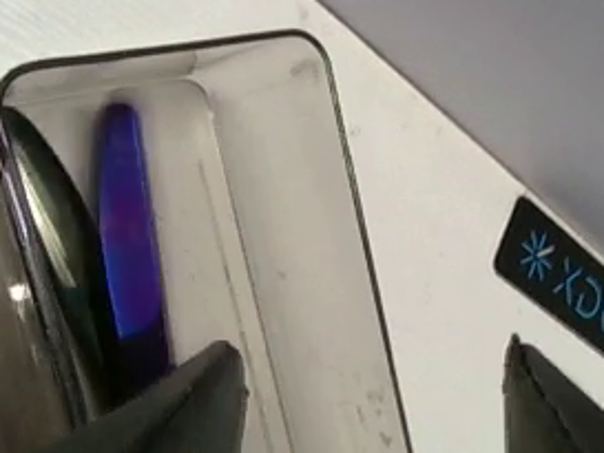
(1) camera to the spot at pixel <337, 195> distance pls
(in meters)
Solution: Approximately 0.222 m.
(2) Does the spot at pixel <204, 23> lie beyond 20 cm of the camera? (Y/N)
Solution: Y
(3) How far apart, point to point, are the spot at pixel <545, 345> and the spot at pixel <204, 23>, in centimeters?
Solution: Around 18.2 cm.
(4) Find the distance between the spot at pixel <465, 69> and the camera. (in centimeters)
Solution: It's 28.4 cm away.
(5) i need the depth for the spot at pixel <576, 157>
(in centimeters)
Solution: Estimated at 30.5 cm.
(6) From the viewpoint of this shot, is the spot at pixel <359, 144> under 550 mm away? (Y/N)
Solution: Y
